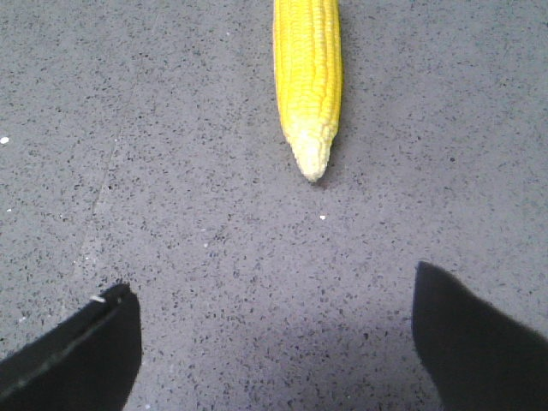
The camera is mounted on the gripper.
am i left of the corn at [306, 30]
yes
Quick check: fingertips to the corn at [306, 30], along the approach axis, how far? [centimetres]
about 21.6 centimetres
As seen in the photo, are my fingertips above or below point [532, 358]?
above
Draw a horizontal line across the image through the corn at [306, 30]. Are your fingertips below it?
yes
